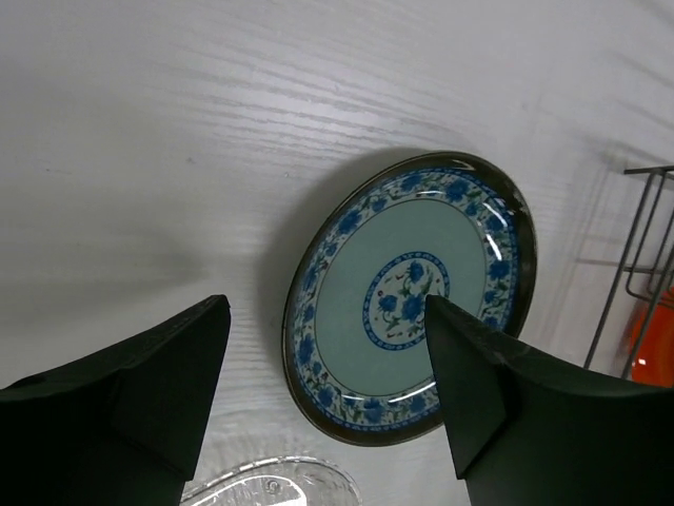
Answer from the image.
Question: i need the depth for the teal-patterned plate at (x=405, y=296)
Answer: 20.8cm

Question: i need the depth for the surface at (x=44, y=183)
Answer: 12.7cm

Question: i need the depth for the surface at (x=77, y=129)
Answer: 12.7cm

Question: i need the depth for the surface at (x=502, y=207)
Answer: 20.9cm

